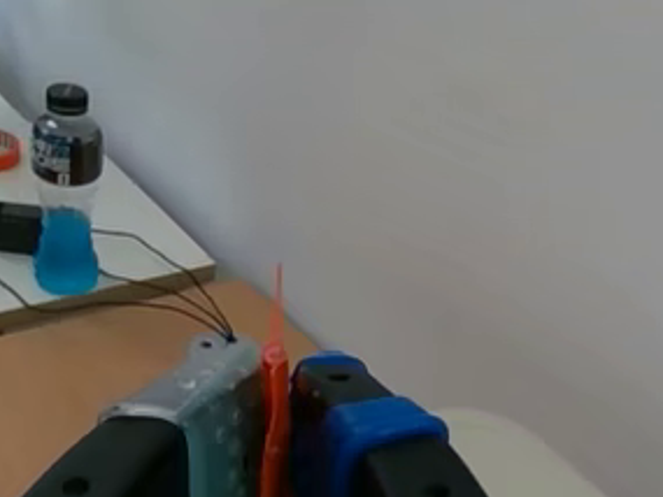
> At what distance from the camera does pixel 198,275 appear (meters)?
approximately 1.12 meters
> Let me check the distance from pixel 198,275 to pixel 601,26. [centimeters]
approximately 60 centimeters
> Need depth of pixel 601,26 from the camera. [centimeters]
approximately 66 centimeters
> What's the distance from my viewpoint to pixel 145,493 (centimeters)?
approximately 9 centimeters
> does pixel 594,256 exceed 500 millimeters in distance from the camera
yes
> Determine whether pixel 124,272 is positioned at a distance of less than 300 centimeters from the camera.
yes
